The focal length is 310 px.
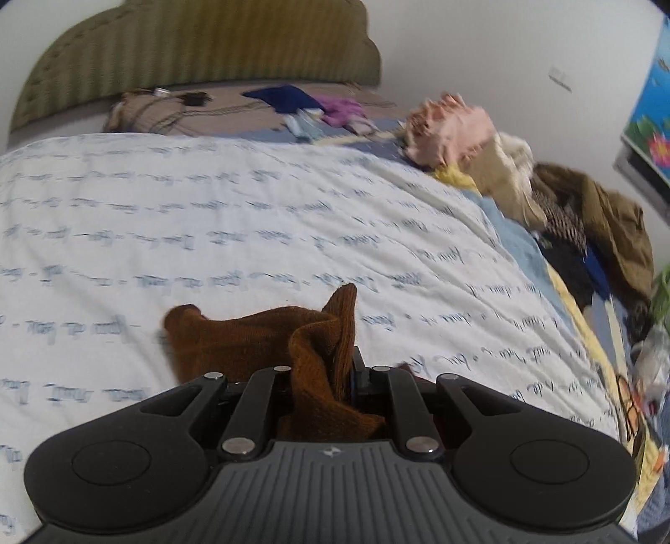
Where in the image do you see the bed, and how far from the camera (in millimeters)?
[210,218], 378 millimeters

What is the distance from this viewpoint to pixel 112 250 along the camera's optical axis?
29.2cm

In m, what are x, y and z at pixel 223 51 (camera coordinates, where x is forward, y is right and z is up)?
(0.954, -0.421, 0.898)

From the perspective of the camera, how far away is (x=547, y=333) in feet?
1.268

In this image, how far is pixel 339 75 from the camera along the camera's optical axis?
158.1 centimetres

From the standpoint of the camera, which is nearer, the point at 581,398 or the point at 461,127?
the point at 581,398

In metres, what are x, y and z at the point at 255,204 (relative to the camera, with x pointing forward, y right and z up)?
(0.420, -0.104, 0.103)

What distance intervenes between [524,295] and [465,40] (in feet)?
6.478

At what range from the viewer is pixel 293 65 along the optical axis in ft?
4.190

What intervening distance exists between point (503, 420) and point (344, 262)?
34.2cm

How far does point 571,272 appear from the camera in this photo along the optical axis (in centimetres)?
59.7

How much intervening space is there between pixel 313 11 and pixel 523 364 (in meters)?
1.603

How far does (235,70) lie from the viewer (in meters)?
1.065

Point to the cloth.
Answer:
(293, 347)

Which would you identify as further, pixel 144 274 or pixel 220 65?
pixel 220 65

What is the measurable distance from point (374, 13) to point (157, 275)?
2.027 metres

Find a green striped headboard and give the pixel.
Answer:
[201, 46]

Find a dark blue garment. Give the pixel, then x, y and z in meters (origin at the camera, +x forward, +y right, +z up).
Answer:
[285,96], at (0.911, -0.148, 0.601)

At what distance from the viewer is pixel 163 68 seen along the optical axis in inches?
32.11

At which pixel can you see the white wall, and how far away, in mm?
(482,55), 1469 mm

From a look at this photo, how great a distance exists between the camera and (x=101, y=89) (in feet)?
2.220

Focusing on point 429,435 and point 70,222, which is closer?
point 429,435
